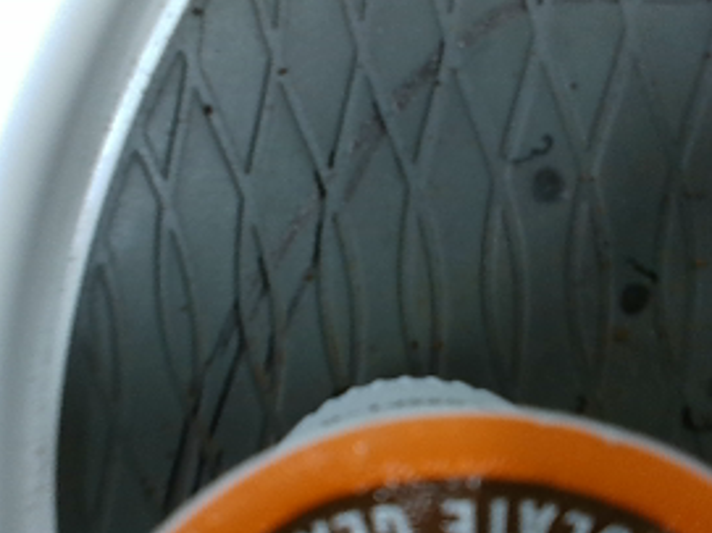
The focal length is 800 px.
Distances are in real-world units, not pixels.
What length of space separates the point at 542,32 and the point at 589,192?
1.9 cm

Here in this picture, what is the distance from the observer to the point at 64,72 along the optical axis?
8.8 centimetres

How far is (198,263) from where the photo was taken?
99 mm

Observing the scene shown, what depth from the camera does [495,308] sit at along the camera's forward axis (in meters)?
0.097

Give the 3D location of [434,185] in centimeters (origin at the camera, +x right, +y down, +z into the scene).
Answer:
(0.9, -1.0, 9.5)

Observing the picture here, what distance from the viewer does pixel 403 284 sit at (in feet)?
0.319

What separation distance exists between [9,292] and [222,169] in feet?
0.093

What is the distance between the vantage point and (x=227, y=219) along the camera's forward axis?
97 mm

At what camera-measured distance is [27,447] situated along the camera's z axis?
10.2cm

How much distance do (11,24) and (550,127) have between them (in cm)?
5.9

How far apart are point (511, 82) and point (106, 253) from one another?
53 mm

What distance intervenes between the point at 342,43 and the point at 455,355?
0.039 meters

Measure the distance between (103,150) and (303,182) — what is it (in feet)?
0.078

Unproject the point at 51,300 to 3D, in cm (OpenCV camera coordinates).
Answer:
(-3.7, 0.4, 9.8)

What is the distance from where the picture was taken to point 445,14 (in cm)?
9.1

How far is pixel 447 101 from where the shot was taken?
9.3 centimetres

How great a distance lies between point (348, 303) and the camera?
9.8 cm

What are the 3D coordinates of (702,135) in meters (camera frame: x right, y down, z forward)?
(0.039, -0.015, 0.091)
